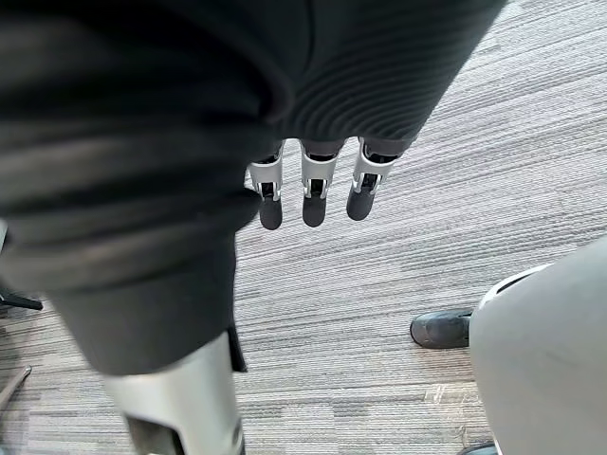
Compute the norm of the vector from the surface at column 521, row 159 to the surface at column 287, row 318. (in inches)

approximately 21.6 inches

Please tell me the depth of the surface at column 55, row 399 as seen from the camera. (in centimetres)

approximately 89.7 centimetres

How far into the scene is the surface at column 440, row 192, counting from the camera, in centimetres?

approximately 56.3 centimetres

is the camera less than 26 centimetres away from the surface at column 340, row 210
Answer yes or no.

no

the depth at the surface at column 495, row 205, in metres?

approximately 0.524 metres

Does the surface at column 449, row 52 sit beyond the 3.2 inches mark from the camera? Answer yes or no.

no

